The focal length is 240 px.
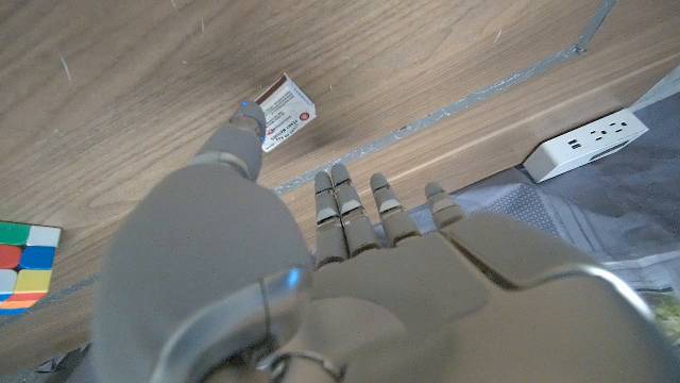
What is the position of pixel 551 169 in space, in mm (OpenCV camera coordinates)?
(364, -42, 396)

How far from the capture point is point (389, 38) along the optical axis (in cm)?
16.0

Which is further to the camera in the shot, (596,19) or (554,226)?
(554,226)

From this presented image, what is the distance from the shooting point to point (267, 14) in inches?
5.03

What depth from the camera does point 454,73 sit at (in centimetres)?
20.6

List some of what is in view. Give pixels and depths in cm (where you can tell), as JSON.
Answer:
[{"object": "white power strip", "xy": [590, 144], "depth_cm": 37.6}, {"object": "colour cube", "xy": [26, 265]}, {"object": "matchbox", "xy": [284, 110], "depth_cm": 16.7}]

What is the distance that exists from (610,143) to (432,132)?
0.33 metres

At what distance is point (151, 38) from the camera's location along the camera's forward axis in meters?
0.12

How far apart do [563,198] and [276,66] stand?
0.51 m

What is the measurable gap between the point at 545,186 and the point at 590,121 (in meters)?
0.11

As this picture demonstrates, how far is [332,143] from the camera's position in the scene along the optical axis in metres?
0.23

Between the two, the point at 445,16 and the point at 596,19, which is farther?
the point at 596,19

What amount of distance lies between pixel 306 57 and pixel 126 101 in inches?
4.40

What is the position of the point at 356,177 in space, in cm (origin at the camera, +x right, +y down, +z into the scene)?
(2.8, -2.4, 30.5)

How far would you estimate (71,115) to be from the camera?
140 mm

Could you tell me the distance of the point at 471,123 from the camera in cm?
28.4

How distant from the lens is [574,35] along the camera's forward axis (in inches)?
8.33

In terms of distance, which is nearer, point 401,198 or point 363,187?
point 363,187
